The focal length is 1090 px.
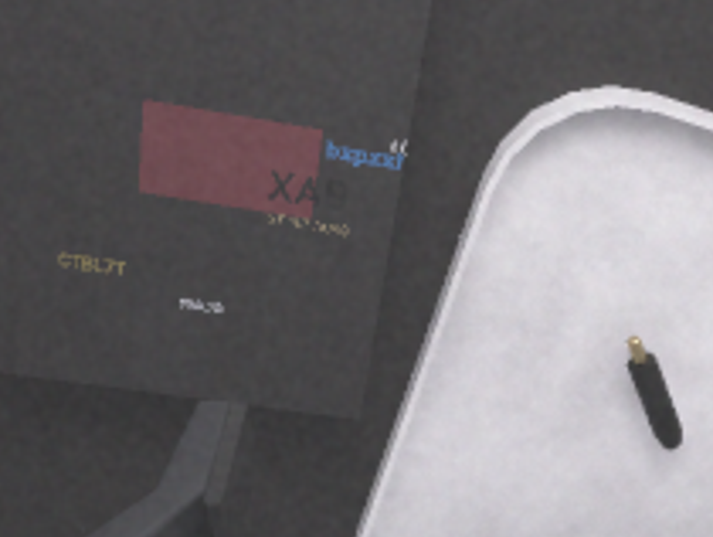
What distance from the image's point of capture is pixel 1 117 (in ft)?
1.163

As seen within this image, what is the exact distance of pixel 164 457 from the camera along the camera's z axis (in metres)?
0.444

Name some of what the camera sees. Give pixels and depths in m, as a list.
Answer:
- plug (653, 395): 0.405 m

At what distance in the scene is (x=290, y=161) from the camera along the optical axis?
35.6cm

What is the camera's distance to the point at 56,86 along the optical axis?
349 millimetres

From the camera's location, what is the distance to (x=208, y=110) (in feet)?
1.148

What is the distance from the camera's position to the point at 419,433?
1.412 ft

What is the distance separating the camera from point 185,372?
1.283ft

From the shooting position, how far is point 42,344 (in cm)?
38.9
